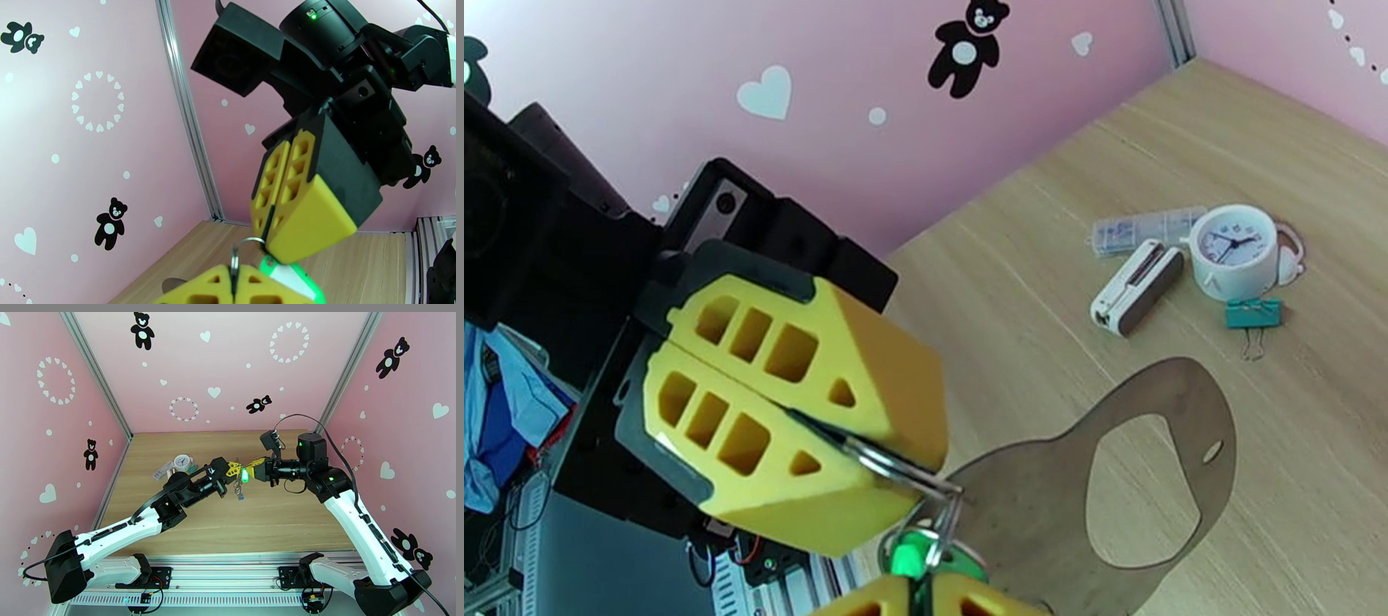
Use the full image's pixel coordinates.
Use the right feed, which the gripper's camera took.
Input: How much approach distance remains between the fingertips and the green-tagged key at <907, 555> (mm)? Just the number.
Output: 11
